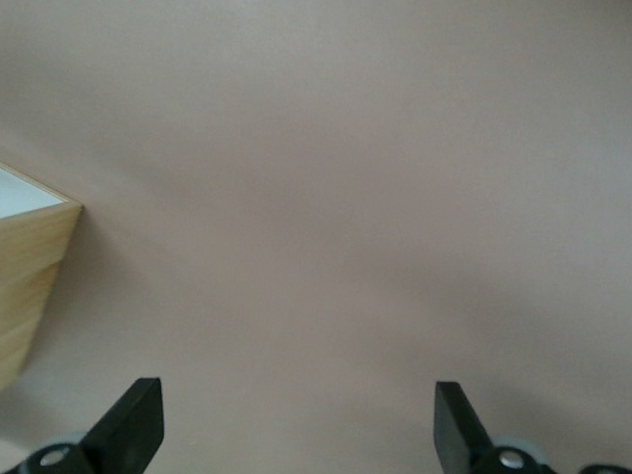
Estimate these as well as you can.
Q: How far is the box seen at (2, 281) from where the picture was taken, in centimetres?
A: 46.3 cm.
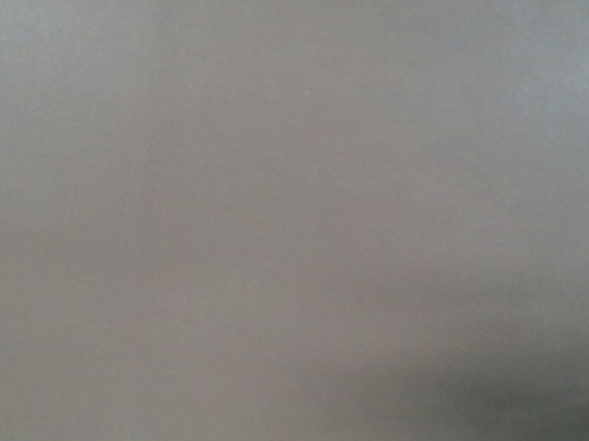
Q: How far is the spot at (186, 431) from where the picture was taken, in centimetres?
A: 58.9 cm.
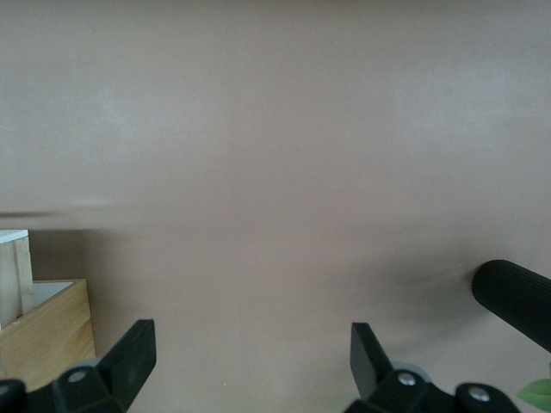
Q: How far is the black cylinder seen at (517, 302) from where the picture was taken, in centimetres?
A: 48.9 cm.
